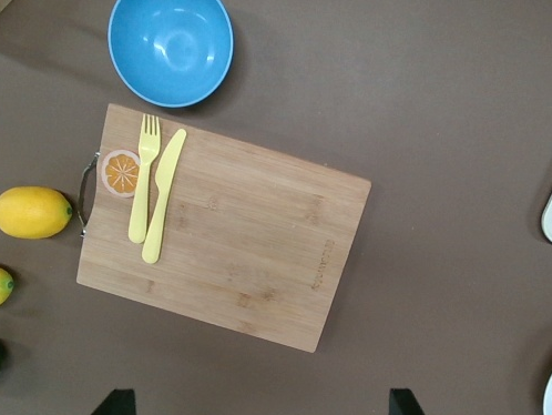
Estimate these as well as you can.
**The orange @ x=121, y=163: how wide?
a: 4.6 cm
b: 10.1 cm**
a

